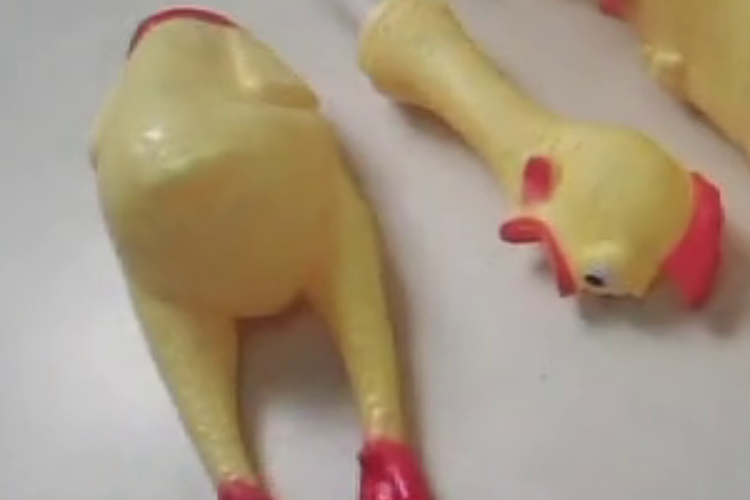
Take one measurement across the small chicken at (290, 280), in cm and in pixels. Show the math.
True span ~ 8.1 cm
Edge pixels: (147, 333), (379, 249)
Span in pixels = sqrt((379 - 147)**2 + (333 - 249)**2) = 247 px
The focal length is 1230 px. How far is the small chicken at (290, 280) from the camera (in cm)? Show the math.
Distance = focal length * true span / span in pixels = 1230 * 8.1 / 247 = 40.3 cm
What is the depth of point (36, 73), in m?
0.534
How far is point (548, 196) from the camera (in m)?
0.397
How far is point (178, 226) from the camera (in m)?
0.374
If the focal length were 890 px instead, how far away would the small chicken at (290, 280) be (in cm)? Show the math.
Distance = focal length * true span / span in pixels = 890 * 8.1 / 247 = 29.2 cm
